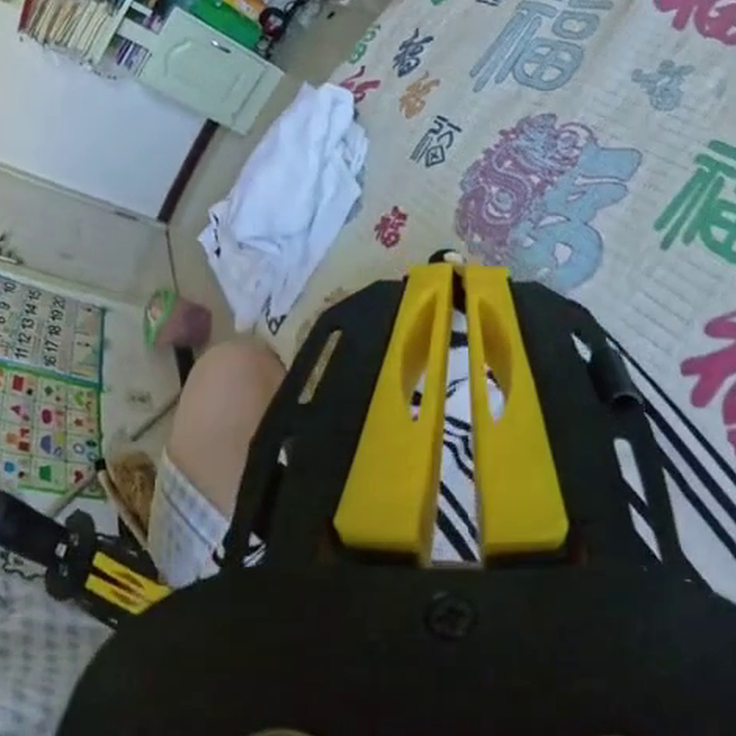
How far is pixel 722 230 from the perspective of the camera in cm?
23.4

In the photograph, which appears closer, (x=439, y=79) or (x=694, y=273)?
(x=694, y=273)

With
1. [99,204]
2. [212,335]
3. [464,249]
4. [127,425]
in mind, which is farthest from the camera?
[99,204]

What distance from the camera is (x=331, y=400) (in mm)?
84

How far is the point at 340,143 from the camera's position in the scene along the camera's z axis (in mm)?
546

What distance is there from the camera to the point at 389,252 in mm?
486

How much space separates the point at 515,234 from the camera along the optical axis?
366 mm

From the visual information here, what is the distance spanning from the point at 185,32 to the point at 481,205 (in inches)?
80.28

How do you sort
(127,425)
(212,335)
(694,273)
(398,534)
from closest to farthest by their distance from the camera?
(398,534) → (694,273) → (127,425) → (212,335)

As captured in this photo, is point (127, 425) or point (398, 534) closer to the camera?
point (398, 534)

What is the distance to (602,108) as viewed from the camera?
30.7 centimetres

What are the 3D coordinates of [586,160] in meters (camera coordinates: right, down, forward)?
(0.189, -0.177, 0.319)

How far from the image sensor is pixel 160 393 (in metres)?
1.851

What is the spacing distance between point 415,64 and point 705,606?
639 mm

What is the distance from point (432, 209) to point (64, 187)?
2859mm

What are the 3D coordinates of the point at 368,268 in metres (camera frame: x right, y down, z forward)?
(-0.001, -0.116, 0.508)

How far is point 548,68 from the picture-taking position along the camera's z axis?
0.351 m

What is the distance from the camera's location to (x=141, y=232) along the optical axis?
2.629 meters

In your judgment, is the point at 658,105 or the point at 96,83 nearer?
the point at 658,105

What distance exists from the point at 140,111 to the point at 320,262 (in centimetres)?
241.7

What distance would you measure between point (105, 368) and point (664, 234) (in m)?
2.000

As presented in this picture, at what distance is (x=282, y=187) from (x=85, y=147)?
8.221 feet

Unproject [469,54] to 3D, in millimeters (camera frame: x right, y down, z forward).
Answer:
(112, -379, 432)
